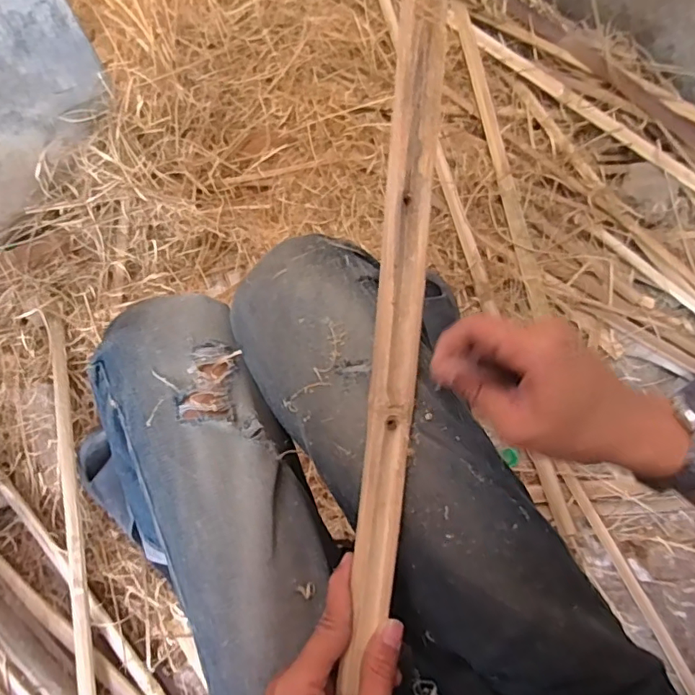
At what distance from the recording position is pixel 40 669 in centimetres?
69.6

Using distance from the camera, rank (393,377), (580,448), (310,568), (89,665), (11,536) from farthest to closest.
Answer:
(11,536) > (89,665) > (310,568) > (393,377) > (580,448)

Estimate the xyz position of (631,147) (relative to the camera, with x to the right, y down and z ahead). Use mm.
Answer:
(489, -351, 916)

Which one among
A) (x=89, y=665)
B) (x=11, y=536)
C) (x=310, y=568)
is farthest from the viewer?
(x=11, y=536)

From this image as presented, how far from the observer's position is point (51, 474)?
78.8 cm

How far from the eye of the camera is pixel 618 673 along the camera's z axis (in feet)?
1.32

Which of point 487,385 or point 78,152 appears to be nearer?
point 487,385

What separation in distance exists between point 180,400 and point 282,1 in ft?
2.77

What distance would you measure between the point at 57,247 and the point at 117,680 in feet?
2.16

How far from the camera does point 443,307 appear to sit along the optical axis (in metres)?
0.83

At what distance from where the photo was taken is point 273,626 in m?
0.38

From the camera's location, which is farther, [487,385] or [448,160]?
[448,160]

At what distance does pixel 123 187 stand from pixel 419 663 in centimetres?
77.6

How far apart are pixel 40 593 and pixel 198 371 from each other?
620 millimetres

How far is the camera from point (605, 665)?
1.307 feet

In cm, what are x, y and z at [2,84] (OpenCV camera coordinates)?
(-47.9, -36.4, 68.3)

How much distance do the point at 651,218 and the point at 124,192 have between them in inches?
34.49

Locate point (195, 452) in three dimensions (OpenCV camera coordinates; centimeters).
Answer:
(-11.1, 7.5, 37.4)

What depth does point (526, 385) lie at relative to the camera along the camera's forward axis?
326 mm

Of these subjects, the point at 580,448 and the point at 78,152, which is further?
the point at 78,152

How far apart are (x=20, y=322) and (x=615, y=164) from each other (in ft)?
3.43

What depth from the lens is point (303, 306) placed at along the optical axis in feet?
1.17

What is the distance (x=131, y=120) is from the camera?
830mm
